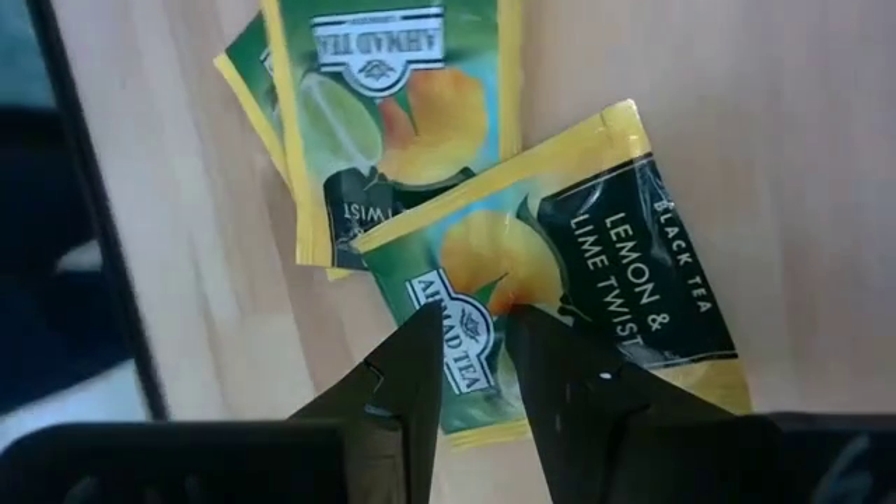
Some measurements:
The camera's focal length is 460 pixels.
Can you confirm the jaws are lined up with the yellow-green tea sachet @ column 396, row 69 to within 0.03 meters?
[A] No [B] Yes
[A]

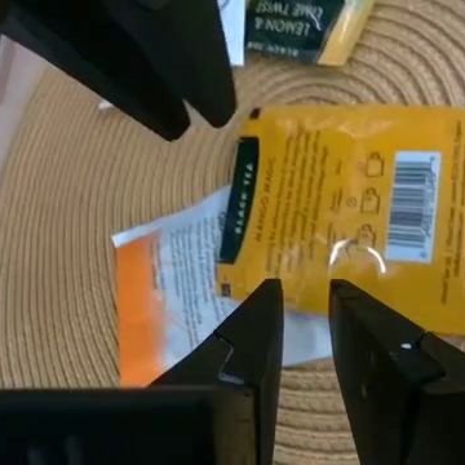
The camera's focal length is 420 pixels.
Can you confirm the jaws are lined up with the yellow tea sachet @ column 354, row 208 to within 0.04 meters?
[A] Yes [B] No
[A]

